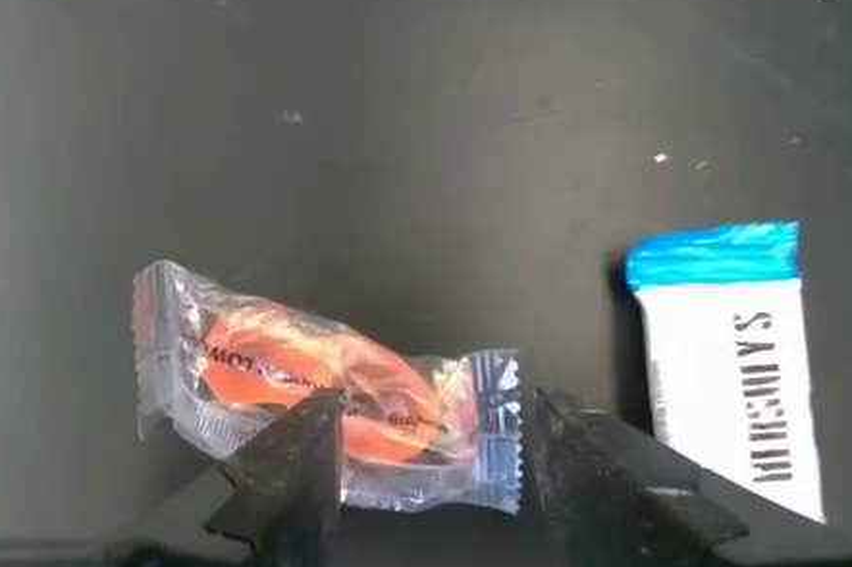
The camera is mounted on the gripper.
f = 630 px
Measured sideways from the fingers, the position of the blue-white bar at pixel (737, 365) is 2.1 in right.
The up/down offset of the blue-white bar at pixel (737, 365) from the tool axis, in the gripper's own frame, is 0.3 in up.
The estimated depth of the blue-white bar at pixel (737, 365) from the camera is 4.4 in.
